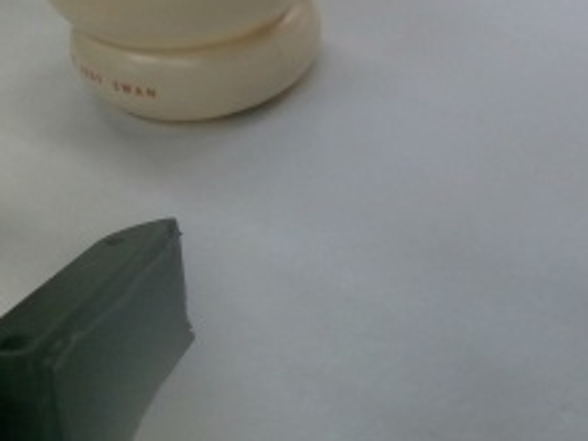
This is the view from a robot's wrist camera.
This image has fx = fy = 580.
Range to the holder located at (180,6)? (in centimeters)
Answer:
20.0 cm
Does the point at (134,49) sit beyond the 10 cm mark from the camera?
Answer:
yes
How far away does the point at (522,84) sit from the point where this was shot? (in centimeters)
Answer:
23.7 cm
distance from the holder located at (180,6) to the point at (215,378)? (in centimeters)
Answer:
12.1 cm
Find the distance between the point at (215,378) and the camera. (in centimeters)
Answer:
16.0 cm
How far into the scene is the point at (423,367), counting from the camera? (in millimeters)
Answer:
153 mm
